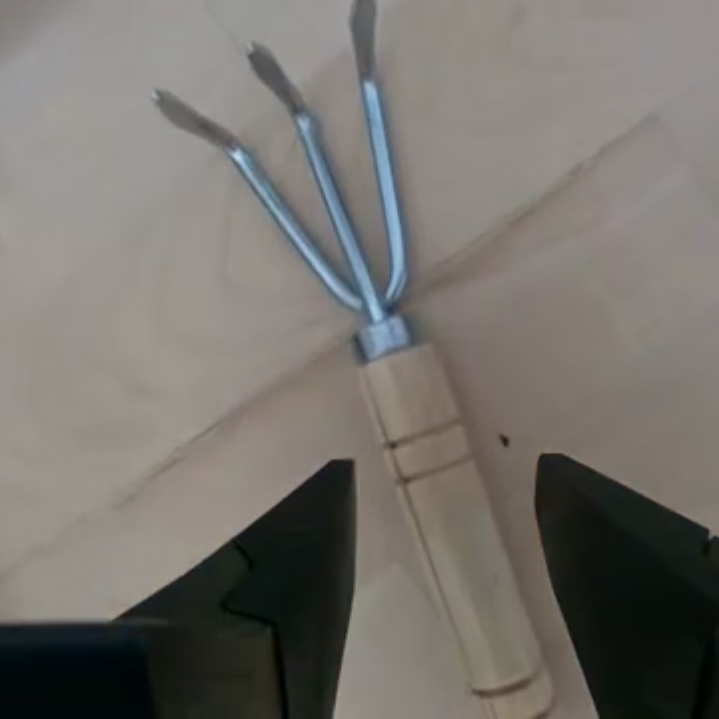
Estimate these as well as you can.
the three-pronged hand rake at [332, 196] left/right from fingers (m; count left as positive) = 0.02
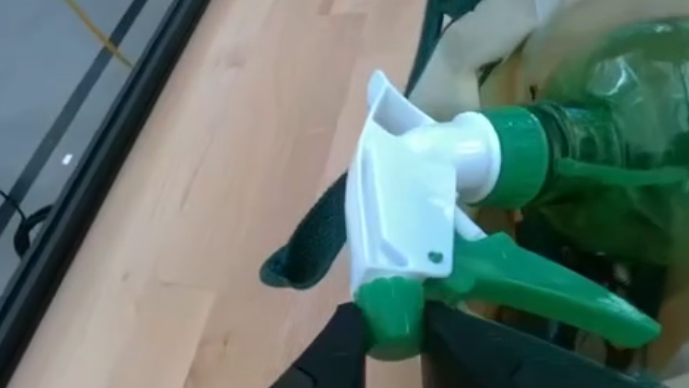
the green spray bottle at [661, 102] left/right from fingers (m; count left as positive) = -0.08
